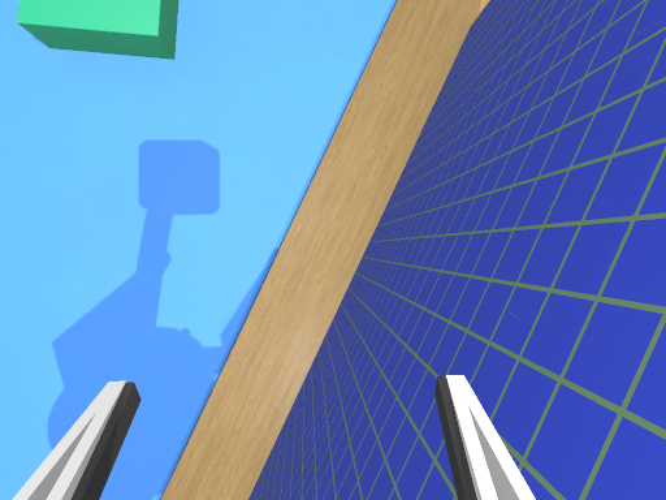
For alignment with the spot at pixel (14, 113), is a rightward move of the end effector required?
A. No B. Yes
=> A
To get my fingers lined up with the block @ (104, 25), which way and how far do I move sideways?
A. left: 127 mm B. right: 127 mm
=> A
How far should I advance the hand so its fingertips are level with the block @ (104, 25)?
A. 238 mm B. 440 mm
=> A
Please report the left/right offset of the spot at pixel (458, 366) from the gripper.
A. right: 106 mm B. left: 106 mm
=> A
